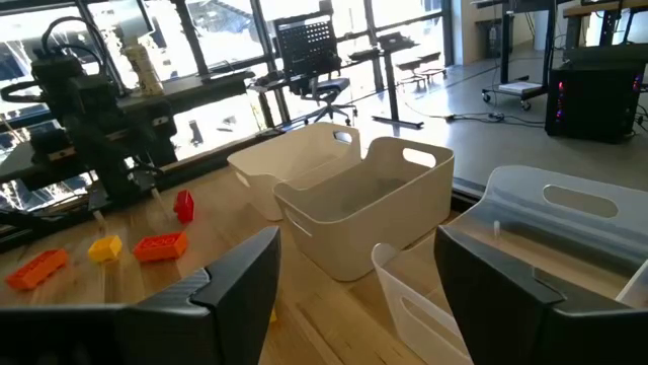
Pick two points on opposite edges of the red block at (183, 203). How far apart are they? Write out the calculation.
Actual size ≈ 5.4 cm
Edge pixels: (183, 191), (183, 223)
Apparent size = 223 − 191 = 32 px
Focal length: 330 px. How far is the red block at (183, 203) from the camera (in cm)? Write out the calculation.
Depth = focal length × actual size / apparent size = 330 × 5.4 / 32 = 55.7 cm
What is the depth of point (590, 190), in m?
0.276
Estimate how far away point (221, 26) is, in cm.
326.1
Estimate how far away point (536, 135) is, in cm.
254.4
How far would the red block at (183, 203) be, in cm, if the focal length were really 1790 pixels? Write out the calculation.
Depth = focal length × actual size / apparent size = 1790 × 5.4 / 32 = 302.1 cm
